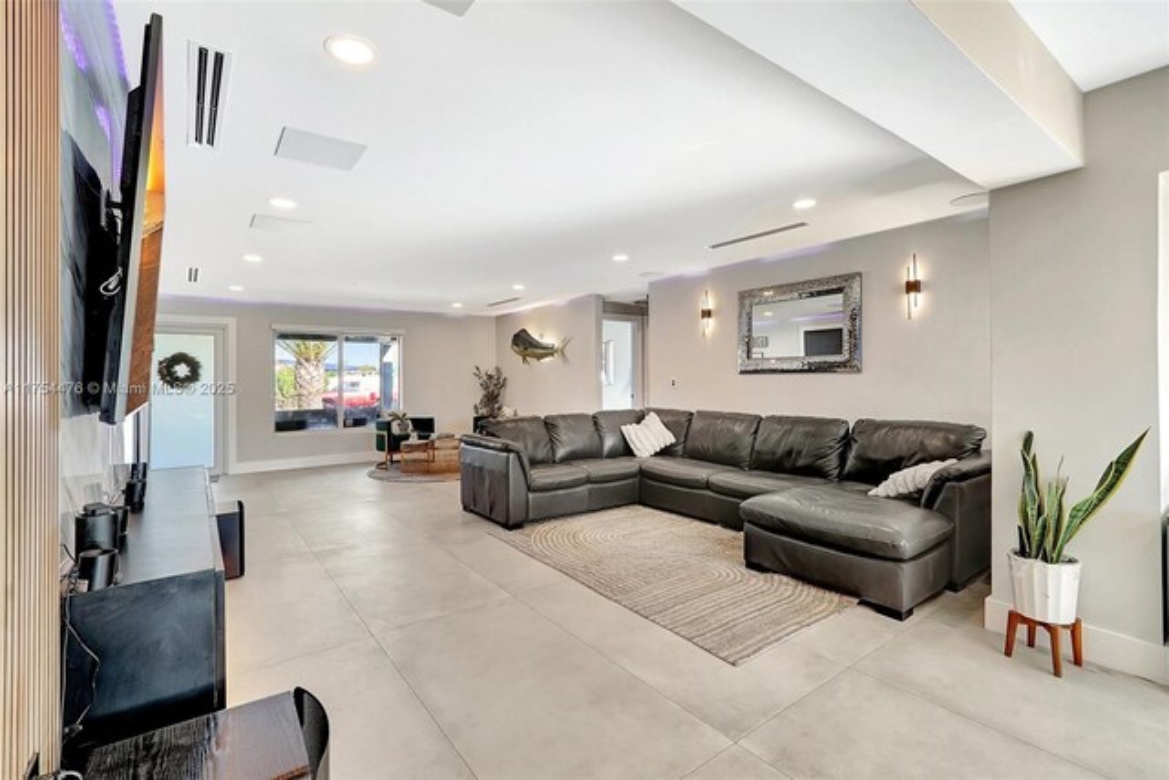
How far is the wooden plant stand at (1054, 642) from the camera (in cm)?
230.7
